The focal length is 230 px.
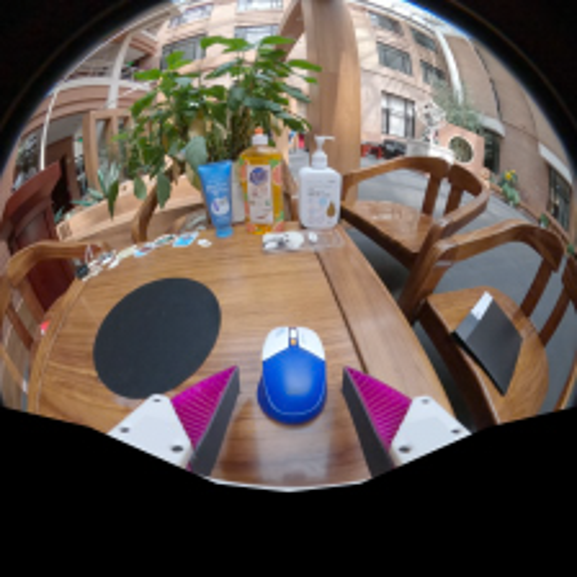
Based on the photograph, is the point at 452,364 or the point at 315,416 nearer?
the point at 315,416

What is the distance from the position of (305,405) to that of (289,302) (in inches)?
6.13

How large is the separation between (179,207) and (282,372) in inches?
58.44

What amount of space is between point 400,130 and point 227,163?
7.744 meters

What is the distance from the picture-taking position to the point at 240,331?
10.41 inches

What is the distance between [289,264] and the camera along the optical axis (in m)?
0.371

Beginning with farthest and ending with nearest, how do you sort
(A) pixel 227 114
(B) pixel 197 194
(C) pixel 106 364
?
(B) pixel 197 194, (A) pixel 227 114, (C) pixel 106 364

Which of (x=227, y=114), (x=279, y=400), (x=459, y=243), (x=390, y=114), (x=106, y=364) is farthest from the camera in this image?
(x=390, y=114)

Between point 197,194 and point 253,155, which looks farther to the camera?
point 197,194

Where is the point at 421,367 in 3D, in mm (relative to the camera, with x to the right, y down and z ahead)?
(147, 88, 207)

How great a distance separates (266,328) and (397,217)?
37.37 inches

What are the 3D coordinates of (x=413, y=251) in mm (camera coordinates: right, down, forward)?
(439, -129, 702)

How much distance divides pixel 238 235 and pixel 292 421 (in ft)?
1.257

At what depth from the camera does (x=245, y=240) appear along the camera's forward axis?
1.442 ft

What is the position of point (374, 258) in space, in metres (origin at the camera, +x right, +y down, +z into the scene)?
(0.549, -0.185, 1.361)

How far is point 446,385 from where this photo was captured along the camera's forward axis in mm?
644

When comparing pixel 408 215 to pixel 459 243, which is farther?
pixel 408 215

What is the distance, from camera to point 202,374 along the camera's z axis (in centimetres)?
21.6

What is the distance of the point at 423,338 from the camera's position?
2.726ft

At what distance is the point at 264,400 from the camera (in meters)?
0.180

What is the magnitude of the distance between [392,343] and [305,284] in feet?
0.496

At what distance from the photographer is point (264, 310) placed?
29.1 cm

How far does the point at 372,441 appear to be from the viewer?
8.1cm
